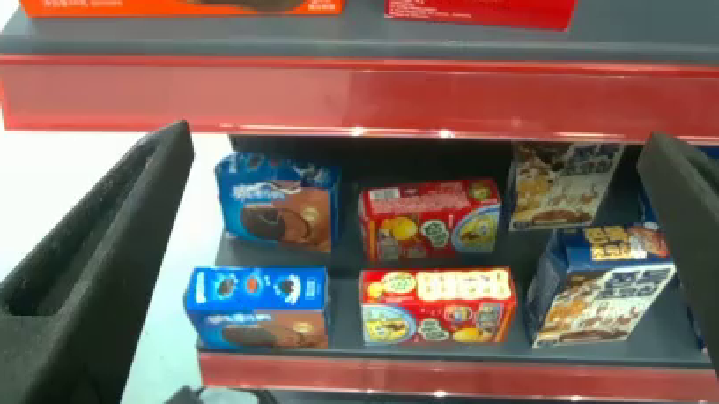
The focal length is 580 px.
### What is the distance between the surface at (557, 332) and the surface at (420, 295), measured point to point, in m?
Looks like 0.134 m.

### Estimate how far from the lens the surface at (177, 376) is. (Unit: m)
It's 1.012 m away.

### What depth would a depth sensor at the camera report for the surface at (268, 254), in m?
0.625 m from the camera.

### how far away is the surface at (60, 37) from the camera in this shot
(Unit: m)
It's roughly 0.276 m from the lens.

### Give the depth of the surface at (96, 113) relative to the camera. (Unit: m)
That's 0.287 m.

